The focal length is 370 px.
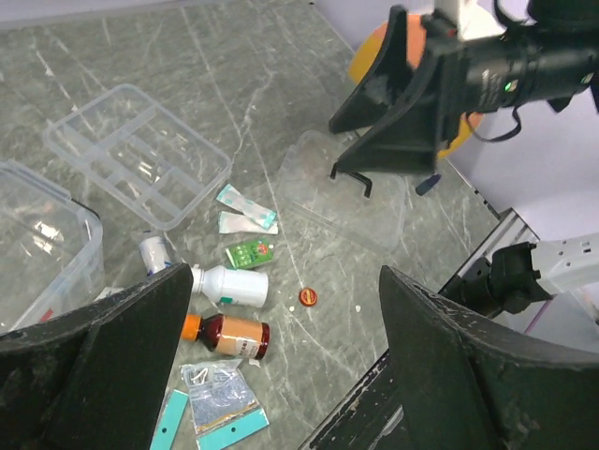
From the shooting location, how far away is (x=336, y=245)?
58.5 cm

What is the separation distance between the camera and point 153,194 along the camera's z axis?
503mm

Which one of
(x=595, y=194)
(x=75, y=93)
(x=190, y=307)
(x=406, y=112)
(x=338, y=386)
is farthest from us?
(x=595, y=194)

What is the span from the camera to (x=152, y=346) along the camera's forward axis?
116 mm

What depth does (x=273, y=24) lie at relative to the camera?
2.542ft

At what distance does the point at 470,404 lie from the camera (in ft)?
0.259

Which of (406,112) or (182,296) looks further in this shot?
(406,112)

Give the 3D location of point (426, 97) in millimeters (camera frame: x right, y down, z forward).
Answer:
(91, -92, 259)

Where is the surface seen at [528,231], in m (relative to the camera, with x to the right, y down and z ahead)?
(0.504, 0.008, 0.797)

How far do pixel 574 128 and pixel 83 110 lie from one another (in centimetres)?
81.7

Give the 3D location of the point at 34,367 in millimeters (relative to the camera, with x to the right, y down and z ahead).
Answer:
(-48, 25, 66)

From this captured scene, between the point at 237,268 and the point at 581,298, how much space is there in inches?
29.28

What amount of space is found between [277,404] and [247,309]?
12.2 cm

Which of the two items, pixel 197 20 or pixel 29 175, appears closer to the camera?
pixel 29 175

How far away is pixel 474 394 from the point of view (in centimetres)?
7.7

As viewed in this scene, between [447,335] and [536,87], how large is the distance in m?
0.278

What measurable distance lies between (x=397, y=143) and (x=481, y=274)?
19.01 inches

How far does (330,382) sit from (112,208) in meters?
0.366

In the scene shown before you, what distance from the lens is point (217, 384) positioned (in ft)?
1.363

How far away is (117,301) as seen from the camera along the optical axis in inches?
4.14

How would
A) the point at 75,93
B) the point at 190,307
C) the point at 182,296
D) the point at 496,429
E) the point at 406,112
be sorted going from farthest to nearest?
the point at 75,93 → the point at 190,307 → the point at 406,112 → the point at 182,296 → the point at 496,429

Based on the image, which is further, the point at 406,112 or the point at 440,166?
the point at 440,166

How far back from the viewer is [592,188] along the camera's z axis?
0.685 metres
